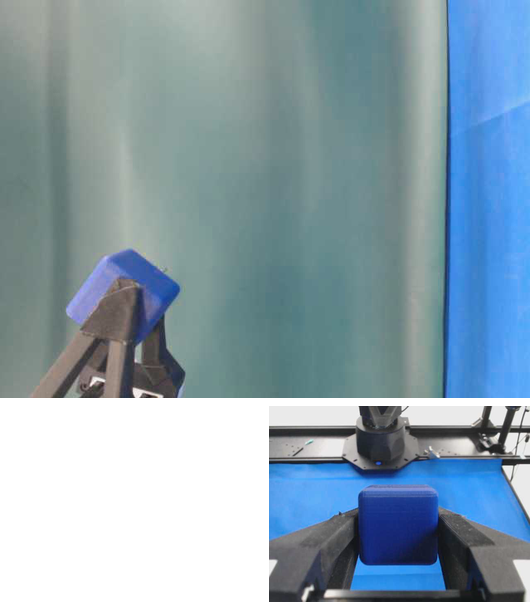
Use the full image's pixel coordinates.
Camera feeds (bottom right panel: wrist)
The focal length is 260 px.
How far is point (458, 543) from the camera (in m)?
0.108
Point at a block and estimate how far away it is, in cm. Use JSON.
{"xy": [398, 524], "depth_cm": 15.1}
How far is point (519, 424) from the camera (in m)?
0.836
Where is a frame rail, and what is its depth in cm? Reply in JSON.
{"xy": [310, 430], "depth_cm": 76.0}
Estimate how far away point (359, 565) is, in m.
0.448
